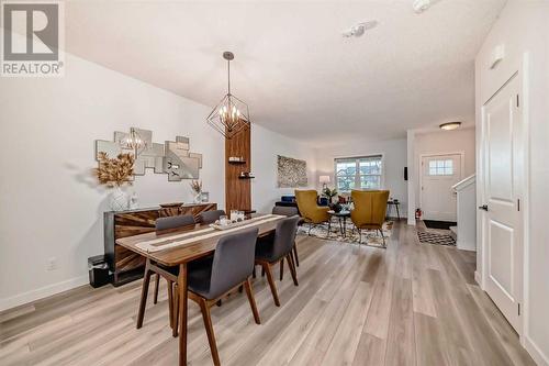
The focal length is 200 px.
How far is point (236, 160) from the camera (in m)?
4.37
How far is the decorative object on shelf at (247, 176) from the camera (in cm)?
464.8
